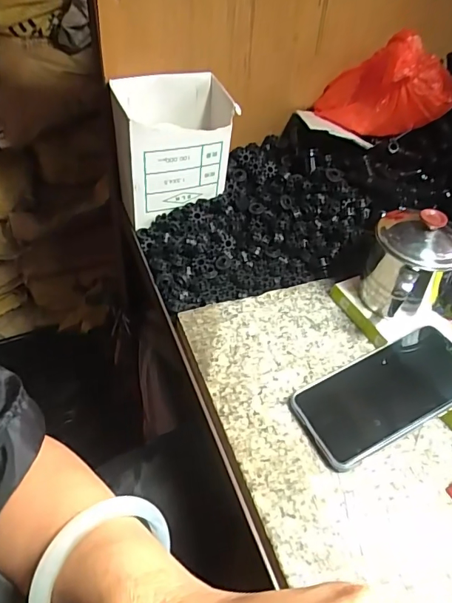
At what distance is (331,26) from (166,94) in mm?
210

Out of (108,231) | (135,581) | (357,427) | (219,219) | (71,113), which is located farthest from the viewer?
(108,231)

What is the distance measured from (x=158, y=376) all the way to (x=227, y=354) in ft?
2.091

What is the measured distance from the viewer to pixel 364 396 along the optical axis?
15.22 inches

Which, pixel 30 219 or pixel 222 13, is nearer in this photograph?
pixel 222 13

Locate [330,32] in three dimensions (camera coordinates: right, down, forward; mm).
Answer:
(123, -318, 533)

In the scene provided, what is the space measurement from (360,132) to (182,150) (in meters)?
0.238

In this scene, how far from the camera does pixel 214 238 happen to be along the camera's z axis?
525 mm

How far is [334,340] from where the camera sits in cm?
44.8

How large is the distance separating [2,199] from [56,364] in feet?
1.478

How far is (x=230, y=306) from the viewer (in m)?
0.469

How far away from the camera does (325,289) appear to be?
49.8cm

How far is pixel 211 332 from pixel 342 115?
32.7 cm

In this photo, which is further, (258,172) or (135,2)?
(258,172)

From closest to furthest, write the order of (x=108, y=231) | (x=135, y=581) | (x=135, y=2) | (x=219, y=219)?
(x=135, y=581) < (x=135, y=2) < (x=219, y=219) < (x=108, y=231)

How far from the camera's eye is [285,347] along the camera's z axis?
438mm

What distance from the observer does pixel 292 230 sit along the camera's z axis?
52.7cm

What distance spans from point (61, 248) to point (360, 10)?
859 mm

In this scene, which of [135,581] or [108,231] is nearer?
[135,581]

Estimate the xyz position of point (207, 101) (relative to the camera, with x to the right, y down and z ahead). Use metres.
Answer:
(-0.021, -0.225, 0.510)

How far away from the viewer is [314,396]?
387 mm

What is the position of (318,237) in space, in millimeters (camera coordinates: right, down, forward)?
(106, -73, 518)

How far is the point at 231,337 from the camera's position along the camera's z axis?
0.441 meters
